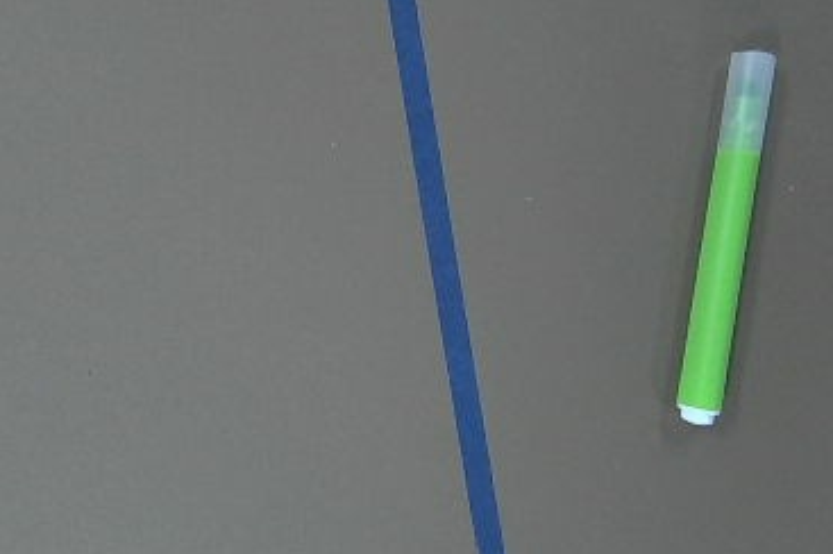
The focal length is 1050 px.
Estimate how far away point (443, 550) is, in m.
0.392
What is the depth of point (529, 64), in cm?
38.6
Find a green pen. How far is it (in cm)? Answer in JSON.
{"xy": [720, 246], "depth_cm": 37.6}
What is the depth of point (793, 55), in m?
0.386
